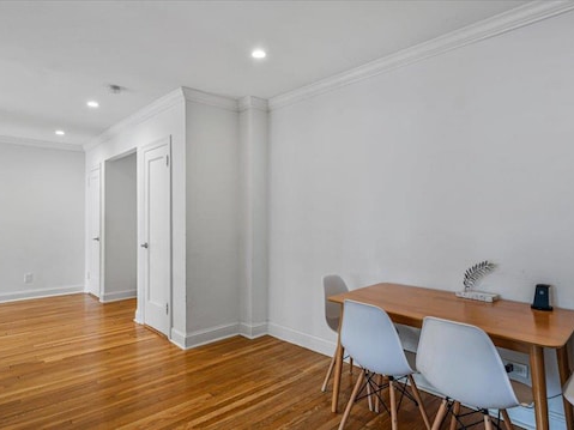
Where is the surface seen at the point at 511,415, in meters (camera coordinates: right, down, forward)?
(1.44, 1.29, 2.32)

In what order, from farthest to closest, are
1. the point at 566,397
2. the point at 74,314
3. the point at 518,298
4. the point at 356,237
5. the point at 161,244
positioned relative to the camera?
the point at 74,314
the point at 161,244
the point at 356,237
the point at 518,298
the point at 566,397

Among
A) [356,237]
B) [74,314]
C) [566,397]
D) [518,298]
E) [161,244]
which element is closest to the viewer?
[566,397]

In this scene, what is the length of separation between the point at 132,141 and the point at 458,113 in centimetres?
382

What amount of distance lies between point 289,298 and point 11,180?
491 centimetres

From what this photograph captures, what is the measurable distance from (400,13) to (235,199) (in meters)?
2.40

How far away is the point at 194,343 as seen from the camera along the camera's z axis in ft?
11.7

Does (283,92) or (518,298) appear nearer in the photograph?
(518,298)

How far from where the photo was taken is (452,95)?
2.61m

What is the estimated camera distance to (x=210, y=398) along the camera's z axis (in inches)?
100

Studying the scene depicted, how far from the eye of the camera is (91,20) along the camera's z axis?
7.44 feet

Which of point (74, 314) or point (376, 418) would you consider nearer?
point (376, 418)

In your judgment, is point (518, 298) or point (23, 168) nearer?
point (518, 298)

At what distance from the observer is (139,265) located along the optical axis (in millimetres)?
4412

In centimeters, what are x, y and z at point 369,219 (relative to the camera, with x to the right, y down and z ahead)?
(71, 4, 308)

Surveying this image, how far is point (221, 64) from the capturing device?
2999 millimetres

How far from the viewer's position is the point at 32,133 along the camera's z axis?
5.22 meters

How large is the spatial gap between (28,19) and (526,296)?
3649 millimetres

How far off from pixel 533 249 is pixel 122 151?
4.71 m

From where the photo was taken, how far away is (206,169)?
12.2 ft

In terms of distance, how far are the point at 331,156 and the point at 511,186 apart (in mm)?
1514

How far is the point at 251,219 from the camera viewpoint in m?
3.89

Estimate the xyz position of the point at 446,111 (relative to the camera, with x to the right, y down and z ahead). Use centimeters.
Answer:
(117, -76, 264)
